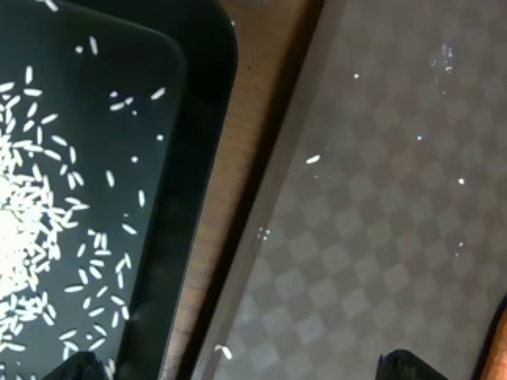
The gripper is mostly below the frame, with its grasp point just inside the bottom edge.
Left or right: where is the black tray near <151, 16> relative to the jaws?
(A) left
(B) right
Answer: A
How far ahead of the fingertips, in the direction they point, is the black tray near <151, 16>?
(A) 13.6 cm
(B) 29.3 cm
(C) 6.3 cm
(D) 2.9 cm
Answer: A
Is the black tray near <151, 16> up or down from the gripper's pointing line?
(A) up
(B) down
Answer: A
